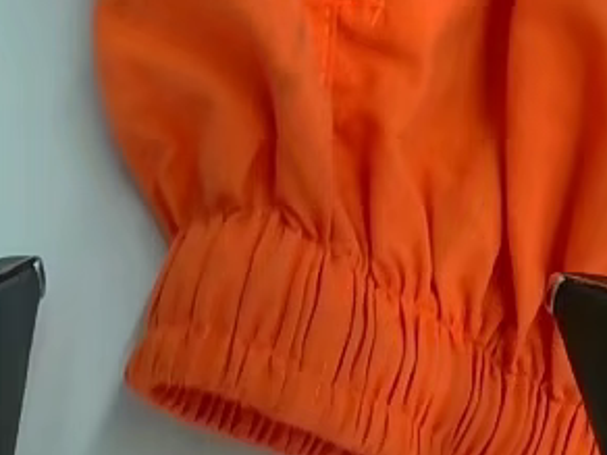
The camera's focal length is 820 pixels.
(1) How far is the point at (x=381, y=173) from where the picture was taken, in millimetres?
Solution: 116 mm.
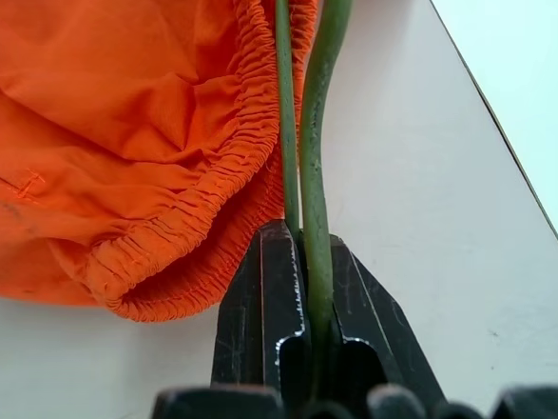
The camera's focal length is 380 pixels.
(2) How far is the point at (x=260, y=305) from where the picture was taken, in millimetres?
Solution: 63 mm.
